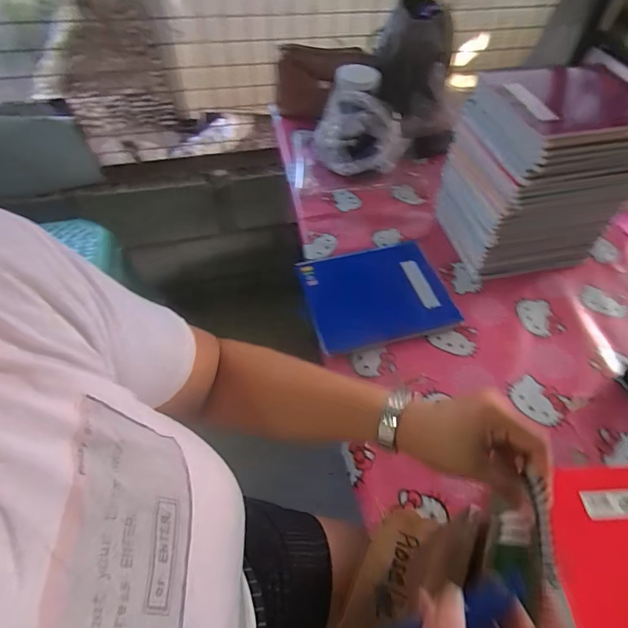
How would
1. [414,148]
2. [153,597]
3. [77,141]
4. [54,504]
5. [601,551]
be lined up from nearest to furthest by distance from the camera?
1. [54,504]
2. [153,597]
3. [601,551]
4. [414,148]
5. [77,141]

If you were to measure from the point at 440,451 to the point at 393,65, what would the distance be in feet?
3.004

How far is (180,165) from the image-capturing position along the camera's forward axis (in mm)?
1225

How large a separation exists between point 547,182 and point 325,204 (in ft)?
1.439

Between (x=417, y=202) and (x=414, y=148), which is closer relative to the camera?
(x=417, y=202)

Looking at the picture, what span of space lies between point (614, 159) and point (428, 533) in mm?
589

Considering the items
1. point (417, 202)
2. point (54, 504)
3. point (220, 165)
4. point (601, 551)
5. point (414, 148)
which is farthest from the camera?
point (220, 165)

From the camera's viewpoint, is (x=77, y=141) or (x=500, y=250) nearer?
(x=500, y=250)

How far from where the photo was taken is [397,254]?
767 millimetres

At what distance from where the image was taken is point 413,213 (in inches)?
33.95

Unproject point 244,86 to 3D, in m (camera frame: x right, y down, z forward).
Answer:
(-0.184, -0.615, 1.084)

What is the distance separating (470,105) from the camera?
64.7 centimetres

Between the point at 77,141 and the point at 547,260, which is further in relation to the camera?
the point at 77,141

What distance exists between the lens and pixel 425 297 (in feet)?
2.334

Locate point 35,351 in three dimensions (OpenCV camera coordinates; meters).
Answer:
(-0.143, 0.019, 0.217)

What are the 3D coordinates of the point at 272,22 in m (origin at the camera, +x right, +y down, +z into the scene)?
(-0.098, -0.707, 0.966)

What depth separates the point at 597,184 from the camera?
60.8 centimetres

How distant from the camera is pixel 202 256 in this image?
140.8cm

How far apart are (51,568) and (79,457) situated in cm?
4.8

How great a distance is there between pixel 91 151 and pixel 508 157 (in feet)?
3.425

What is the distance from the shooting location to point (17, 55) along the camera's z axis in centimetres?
92.2

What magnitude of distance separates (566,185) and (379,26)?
0.715 meters

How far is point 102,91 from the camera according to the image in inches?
40.24
